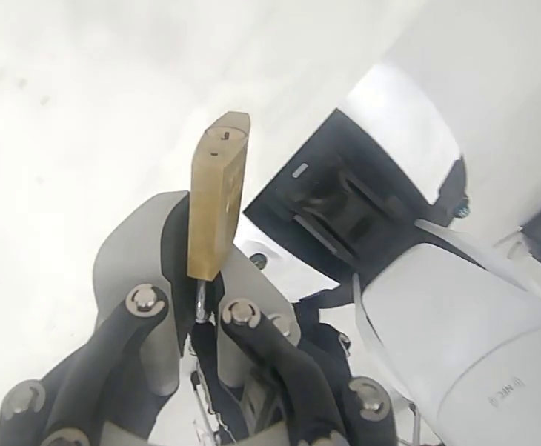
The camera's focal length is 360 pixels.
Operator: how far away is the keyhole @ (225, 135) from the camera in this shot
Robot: 3.8 inches
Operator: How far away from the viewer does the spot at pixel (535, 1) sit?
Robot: 47.0 inches
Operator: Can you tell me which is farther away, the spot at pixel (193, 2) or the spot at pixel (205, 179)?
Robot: the spot at pixel (193, 2)
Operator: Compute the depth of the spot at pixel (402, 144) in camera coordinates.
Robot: 32.5 inches
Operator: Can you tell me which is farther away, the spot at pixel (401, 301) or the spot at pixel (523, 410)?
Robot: the spot at pixel (401, 301)
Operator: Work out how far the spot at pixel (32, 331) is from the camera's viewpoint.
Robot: 13.4 inches
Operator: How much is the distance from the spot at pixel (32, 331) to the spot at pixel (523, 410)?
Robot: 20.3 inches
